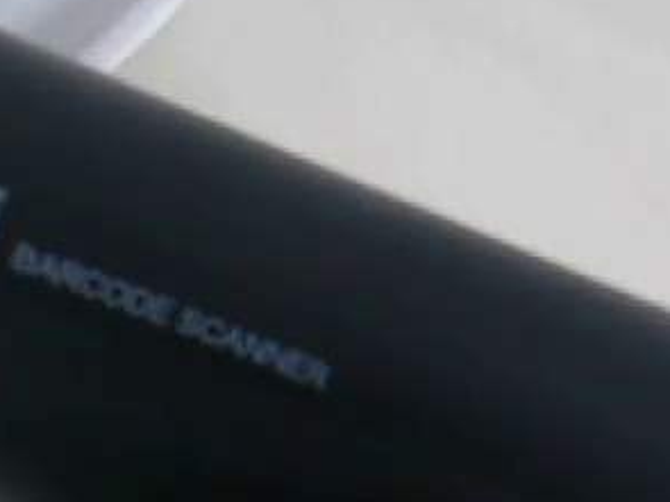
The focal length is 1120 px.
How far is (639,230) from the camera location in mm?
268

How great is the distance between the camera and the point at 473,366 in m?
0.086

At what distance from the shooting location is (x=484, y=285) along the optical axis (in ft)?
0.296

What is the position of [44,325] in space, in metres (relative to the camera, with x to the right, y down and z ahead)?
(-0.021, 0.006, 0.085)

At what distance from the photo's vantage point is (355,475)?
3.33 inches

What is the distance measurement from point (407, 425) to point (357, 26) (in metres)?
0.193

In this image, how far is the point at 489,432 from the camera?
84 millimetres

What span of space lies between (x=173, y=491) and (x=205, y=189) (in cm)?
2.4

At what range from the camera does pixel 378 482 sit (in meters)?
0.084

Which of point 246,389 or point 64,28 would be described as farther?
point 64,28

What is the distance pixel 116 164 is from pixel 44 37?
0.162 m

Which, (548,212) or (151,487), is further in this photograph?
(548,212)

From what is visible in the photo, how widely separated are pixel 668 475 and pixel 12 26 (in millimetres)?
193

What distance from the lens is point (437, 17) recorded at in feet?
0.892

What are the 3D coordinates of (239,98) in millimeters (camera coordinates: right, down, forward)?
(-21, -33, 252)

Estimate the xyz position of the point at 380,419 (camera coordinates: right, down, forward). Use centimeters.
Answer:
(0.3, 1.3, 8.4)

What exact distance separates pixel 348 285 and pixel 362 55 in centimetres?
18.3

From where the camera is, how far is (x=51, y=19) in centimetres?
24.3

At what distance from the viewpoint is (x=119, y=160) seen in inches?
3.56
